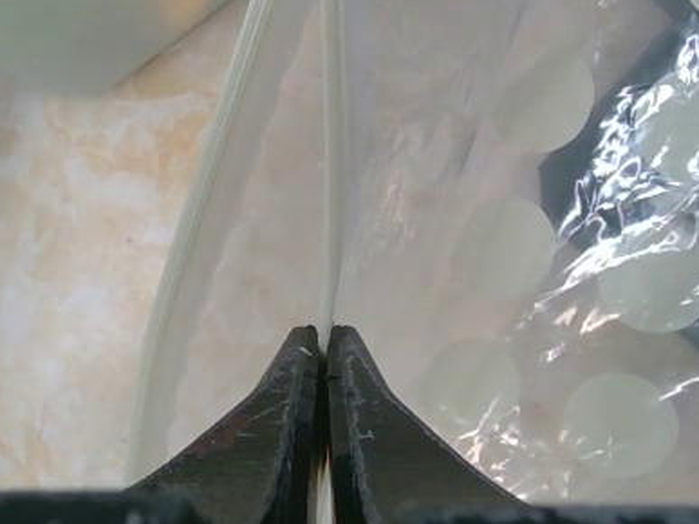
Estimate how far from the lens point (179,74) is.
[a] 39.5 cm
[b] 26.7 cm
[a]
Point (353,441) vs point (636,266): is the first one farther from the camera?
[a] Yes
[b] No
[b]
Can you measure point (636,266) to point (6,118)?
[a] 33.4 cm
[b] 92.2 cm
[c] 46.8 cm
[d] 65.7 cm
[a]
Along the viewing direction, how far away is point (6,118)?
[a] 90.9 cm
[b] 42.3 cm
[b]
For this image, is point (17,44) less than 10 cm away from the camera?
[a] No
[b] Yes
[a]
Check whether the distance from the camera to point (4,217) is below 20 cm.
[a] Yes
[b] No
[b]
